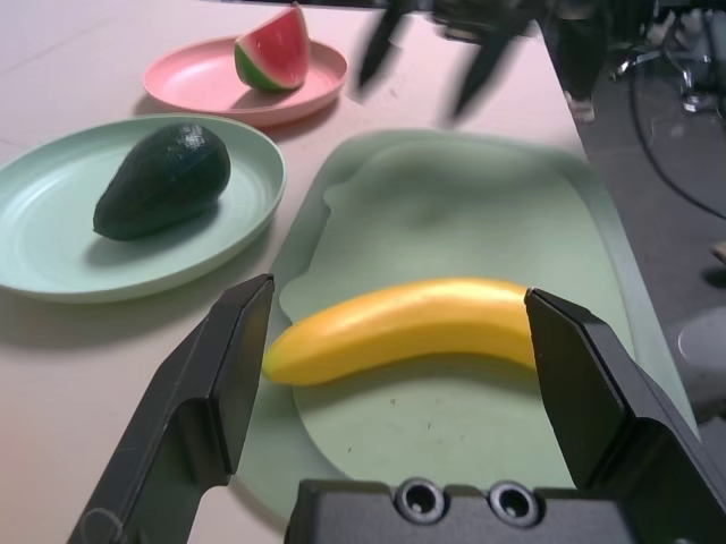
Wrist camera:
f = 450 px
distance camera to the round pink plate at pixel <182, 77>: 458 mm
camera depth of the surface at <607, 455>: 83 mm
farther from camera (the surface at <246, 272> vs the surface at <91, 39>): The surface at <91, 39>
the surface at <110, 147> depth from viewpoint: 347 mm
